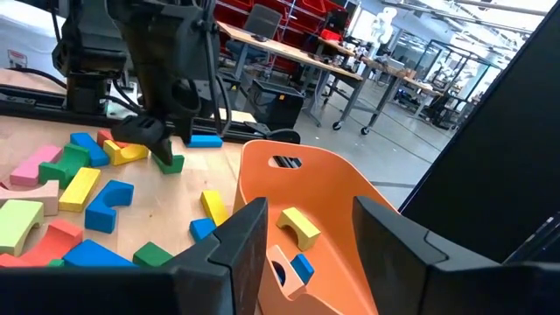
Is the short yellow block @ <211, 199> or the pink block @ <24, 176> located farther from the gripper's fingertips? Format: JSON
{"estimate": "pink block"}

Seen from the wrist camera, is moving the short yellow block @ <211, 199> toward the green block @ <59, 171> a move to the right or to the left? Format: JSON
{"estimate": "left"}

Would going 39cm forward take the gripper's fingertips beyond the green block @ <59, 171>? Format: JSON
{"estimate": true}

